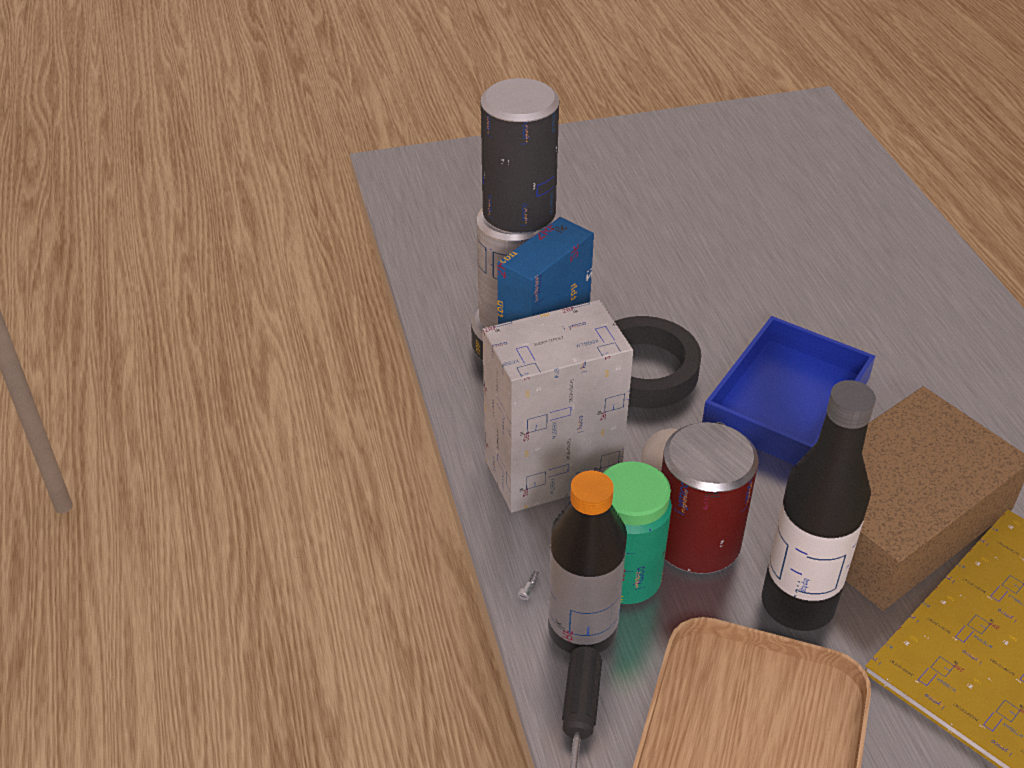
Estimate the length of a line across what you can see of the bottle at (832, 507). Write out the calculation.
Actual size ≈ 5.7 cm
Endpoints: (784, 495), (864, 515)
Size in the image = √((864 − 784)² + (515 − 495)²) = 82 px
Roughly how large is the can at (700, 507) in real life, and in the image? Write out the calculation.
Actual size ≈ 12.4 cm
Endpoints: (688, 571), (717, 424)
Size in the image = √((717 − 688)² + (571 − 424)²) = 150 px
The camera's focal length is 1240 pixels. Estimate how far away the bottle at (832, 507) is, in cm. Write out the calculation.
Distance = focal length × actual size ÷ size in the image = 1240 × 5.7 ÷ 82 = 86.2 cm
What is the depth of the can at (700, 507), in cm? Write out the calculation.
Distance = focal length × actual size ÷ size in the image = 1240 × 12.4 ÷ 150 = 102.5 cm
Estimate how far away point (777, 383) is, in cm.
118.1
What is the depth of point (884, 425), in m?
1.054
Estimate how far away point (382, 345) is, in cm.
224.8
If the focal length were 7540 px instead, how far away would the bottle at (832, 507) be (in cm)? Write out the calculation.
Distance = focal length × actual size ÷ size in the image = 7540 × 5.7 ÷ 82 = 524.1 cm
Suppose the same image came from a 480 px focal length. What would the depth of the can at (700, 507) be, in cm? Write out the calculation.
Distance = focal length × actual size ÷ size in the image = 480 × 12.4 ÷ 150 = 39.7 cm
